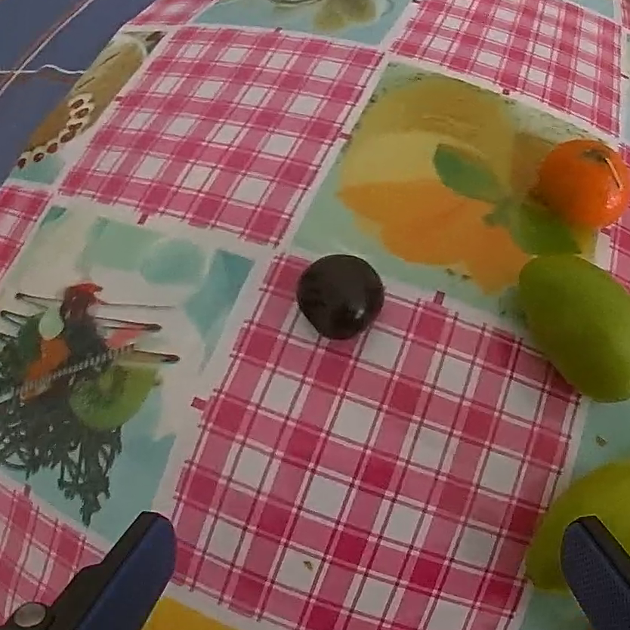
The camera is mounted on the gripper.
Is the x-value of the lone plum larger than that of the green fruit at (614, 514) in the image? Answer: no
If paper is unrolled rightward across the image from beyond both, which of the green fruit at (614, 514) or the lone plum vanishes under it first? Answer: the lone plum
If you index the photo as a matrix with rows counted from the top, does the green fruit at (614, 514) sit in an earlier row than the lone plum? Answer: no
